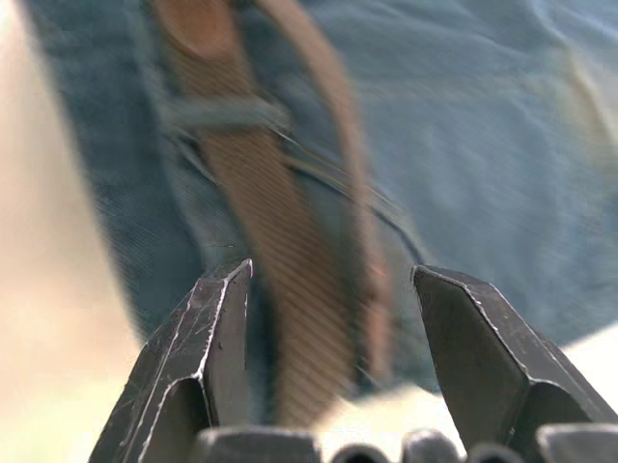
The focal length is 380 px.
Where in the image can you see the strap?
(290, 280)

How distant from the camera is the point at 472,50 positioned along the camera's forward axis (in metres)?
0.246

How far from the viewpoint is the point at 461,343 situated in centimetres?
7.6

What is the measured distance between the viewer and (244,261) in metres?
0.092

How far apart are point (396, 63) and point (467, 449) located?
204 mm

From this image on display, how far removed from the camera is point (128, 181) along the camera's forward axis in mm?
149

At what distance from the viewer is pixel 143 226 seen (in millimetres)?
145

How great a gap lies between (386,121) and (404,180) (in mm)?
35

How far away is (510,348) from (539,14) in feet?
1.024

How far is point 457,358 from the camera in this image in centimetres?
7.7

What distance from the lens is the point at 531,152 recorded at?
9.39 inches

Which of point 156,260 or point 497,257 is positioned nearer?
point 156,260

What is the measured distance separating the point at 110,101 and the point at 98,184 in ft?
0.120

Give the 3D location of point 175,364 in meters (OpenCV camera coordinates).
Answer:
(-0.021, 0.021, 0.060)

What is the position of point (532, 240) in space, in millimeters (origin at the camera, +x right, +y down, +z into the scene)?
(128, 6, 218)

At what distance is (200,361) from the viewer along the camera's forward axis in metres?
0.060

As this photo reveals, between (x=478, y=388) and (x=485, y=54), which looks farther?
(x=485, y=54)

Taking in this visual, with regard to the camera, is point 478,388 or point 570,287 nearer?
point 478,388
